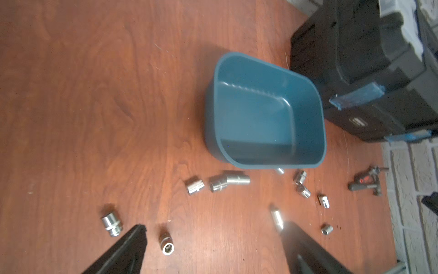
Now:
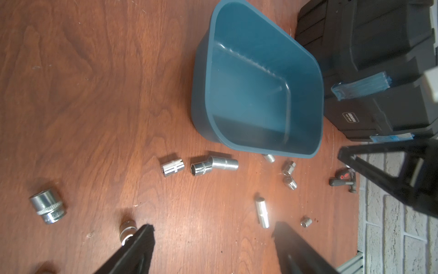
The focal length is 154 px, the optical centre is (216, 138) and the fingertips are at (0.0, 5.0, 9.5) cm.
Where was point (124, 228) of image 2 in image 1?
[162, 239]
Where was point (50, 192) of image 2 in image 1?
[113, 213]
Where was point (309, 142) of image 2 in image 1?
[314, 152]
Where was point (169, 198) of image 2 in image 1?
[194, 213]
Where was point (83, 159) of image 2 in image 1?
[131, 187]
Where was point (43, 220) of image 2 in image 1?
[109, 234]
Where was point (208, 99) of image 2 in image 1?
[217, 132]
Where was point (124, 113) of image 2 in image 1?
[156, 149]
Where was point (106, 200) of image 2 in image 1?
[148, 217]
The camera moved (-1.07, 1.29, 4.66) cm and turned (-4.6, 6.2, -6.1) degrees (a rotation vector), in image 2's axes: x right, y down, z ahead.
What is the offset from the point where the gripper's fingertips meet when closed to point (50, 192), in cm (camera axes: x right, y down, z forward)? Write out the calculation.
In image 1: (113, 213)
Lens distortion: small
With the camera's turn undone = (113, 213) rotated by (4.6, -6.2, 6.1) degrees = (84, 191)
Shift in x = 84 - 50 = 34 px
Pixels from centre = 84 - 216 = -132 px
Depth = (focal length × move right - pixels from centre × move ahead) / shift = (154 × (-1.07) - (-132) × 4.66) / 34 = (-164.78 - (-615.12)) / 34 = 450.34 / 34 = 13.2 cm
Right of the camera ≈ -14.4 cm
Down from the camera ≈ 4.3 cm
Offset = (right, down, depth) - fingertips = (-14.4, 4.3, 13.2) - (0.0, 5.0, 9.5) = (-14.4, -0.7, 3.7) cm
Would closing now pinch that exact spot? no
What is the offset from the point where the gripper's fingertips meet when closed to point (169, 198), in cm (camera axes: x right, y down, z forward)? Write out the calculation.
In image 1: (194, 213)
Lens distortion: small
With the camera's turn undone = (194, 213) rotated by (4.6, -6.2, 6.1) degrees = (171, 196)
Shift in x = 171 - 169 = 2 px, too small to triangulate
Estimated depth ≈ 19.6 cm
Right of the camera ≈ -6.0 cm
Down from the camera ≈ 7.1 cm
Offset = (right, down, depth) - fingertips = (-6.0, 7.1, 19.6) - (0.0, 5.0, 9.5) = (-6.0, 2.1, 10.1) cm
Would closing now pinch that exact spot? no
